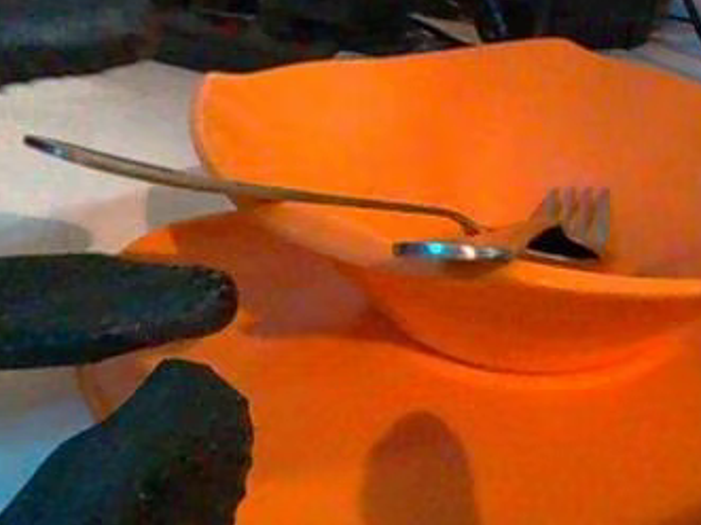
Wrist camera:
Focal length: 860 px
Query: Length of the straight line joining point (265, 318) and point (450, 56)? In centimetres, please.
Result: 13.0 cm.
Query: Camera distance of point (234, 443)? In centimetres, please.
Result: 9.6 cm.
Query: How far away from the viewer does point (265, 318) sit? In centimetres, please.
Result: 25.1 cm.
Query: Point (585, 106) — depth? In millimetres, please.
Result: 305 mm.
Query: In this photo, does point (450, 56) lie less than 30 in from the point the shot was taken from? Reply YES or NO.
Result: YES.
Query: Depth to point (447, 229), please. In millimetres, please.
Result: 275 mm.
